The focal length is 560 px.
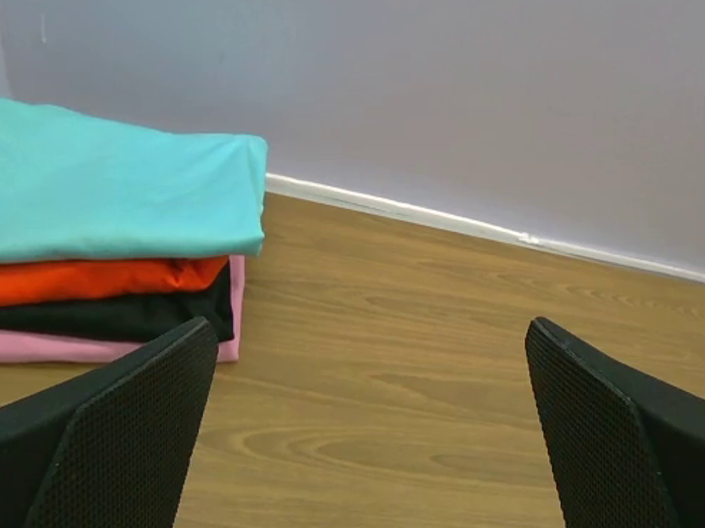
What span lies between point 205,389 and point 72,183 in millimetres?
361

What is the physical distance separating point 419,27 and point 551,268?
328mm

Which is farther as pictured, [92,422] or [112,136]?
[112,136]

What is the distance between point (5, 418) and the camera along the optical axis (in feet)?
0.284

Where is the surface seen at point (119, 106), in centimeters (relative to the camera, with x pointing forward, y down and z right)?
(63.8, -17.5, -25.9)

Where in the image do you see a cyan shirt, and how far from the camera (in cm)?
[87,183], 44.8 cm

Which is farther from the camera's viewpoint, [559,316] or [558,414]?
[559,316]

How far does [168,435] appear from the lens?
0.122 meters

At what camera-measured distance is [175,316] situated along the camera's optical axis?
1.429 ft

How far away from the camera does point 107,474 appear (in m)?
0.098

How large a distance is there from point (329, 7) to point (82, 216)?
0.311m

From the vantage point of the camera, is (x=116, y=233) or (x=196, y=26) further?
(x=196, y=26)

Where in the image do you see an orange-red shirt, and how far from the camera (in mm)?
(66,281), 414 mm

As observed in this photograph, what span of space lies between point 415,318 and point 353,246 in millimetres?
112

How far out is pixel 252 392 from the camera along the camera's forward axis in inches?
18.26

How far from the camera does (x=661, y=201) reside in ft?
2.276

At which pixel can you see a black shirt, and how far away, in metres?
(116, 318), 0.427 metres

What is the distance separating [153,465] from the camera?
115mm

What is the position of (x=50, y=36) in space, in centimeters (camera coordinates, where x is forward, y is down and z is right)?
(58.6, -23.2, -30.7)

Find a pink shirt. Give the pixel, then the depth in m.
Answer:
(15,345), 0.421 m

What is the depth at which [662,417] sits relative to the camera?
7.8 cm
